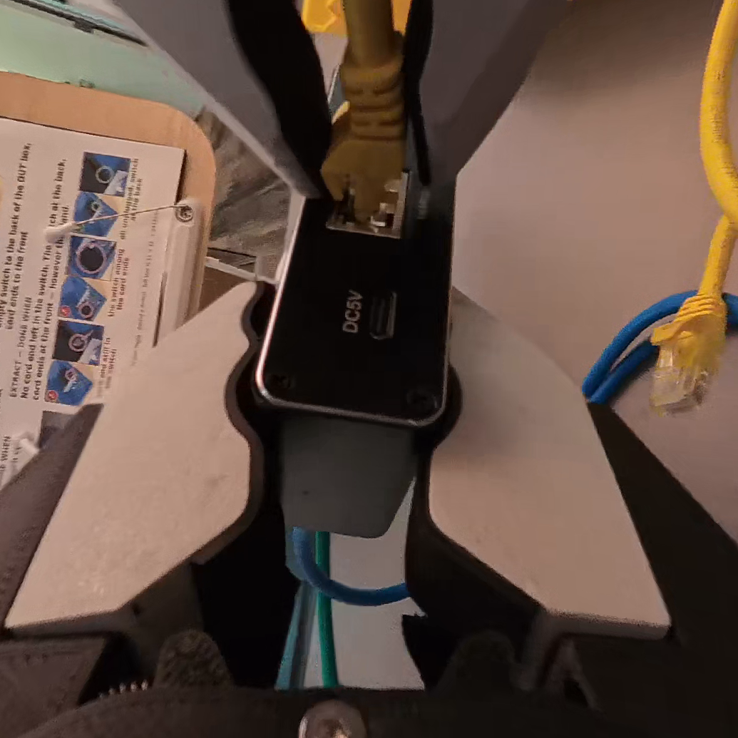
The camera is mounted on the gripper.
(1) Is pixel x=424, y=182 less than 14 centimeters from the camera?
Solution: yes
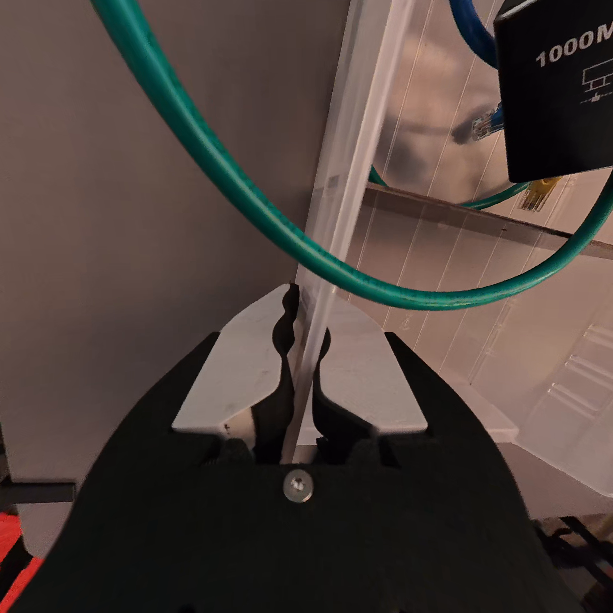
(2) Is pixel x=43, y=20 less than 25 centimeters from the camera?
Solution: yes
